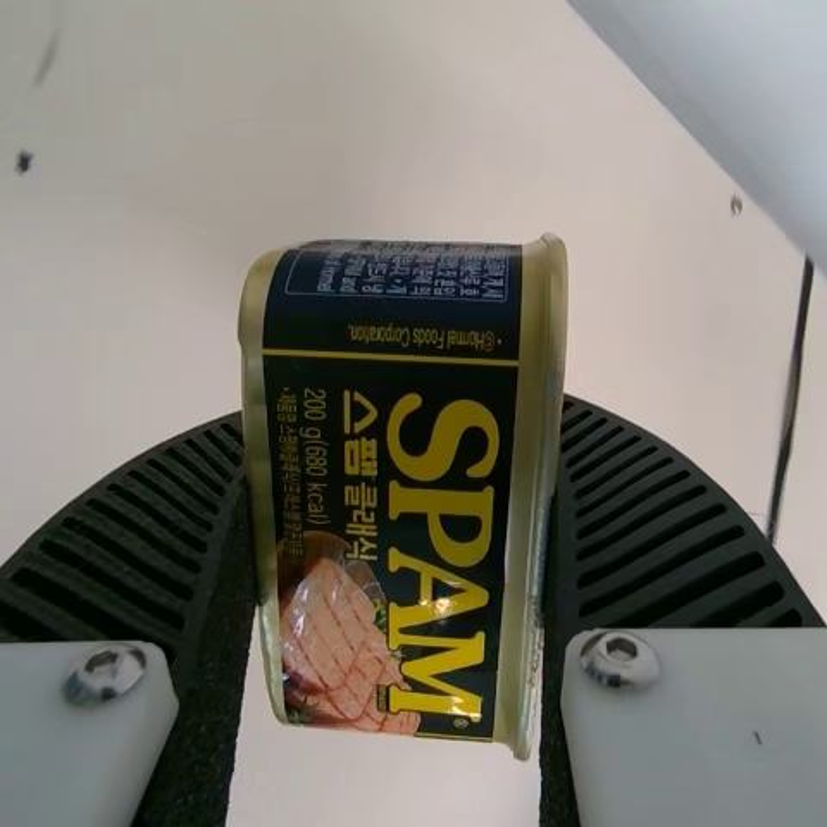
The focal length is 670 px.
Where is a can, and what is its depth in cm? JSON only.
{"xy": [398, 357], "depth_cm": 9.7}
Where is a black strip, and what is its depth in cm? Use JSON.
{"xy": [808, 266], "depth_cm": 68.5}
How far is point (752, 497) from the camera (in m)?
0.63
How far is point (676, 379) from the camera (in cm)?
52.0
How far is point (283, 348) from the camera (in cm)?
9.8
